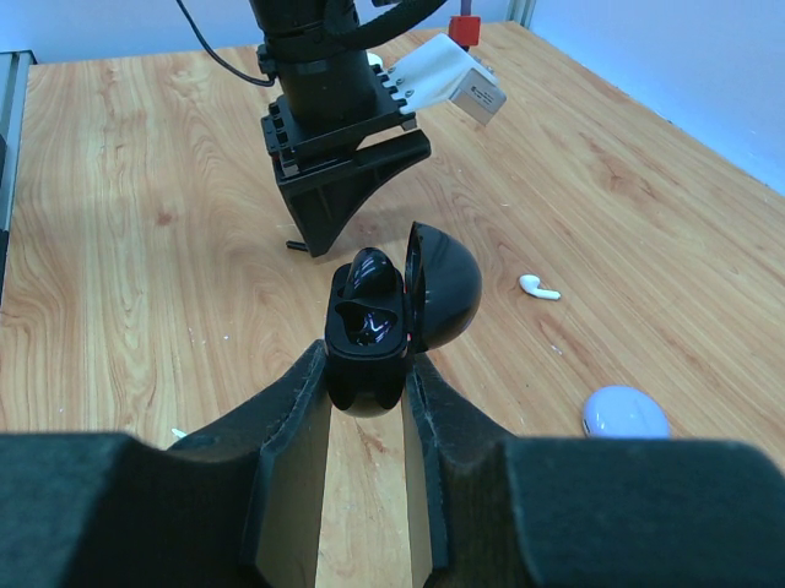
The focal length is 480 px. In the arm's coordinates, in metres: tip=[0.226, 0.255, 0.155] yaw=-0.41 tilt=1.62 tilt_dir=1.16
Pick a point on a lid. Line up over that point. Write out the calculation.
Lid: pixel (443, 272)
Where the gripper would land: (368, 353)
Offset right in the picture: about 0.016 m
Offset up in the picture: about -0.006 m (measured parallel to the ground, though from here the point appears above the landing spot)
Picture right, in the arm's axes = (cos(yaw), sin(yaw)) = (cos(-0.41), sin(-0.41)) = (0.917, -0.399)
Picture up, in the arm's axes = (-sin(yaw), cos(yaw)) = (0.399, 0.917)
Move = offset right * picture right + offset up * picture up = 0.016 * (0.917, -0.399) + (-0.006) * (0.399, 0.917) = (0.012, -0.012) m
New position = tip + move = (0.226, 0.255) + (0.012, -0.012) = (0.238, 0.243) m
Distance to move = sqrt(0.012^2 + (-0.012)^2) = 0.017 m
Lined up to begin with (within 0.02 m)? 0.017 < 0.02, so yes
